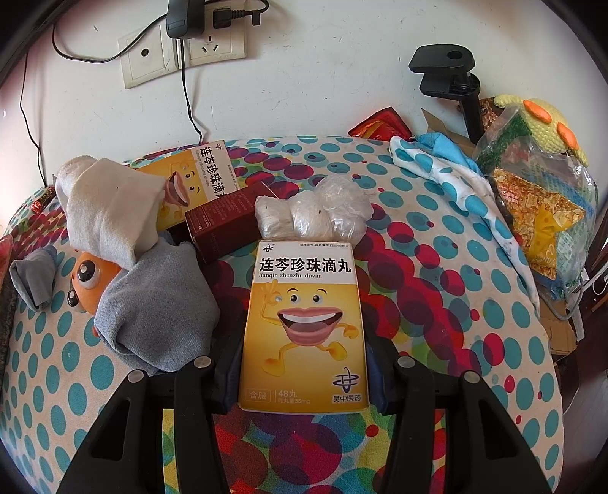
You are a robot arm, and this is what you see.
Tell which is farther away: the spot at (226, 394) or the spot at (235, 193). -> spot at (235, 193)
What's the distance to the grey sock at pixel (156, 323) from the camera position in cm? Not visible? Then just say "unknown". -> 8
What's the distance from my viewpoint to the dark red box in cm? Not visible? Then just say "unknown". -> 14
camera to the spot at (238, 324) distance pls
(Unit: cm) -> 10
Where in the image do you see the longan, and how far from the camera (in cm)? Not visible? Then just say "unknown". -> unknown
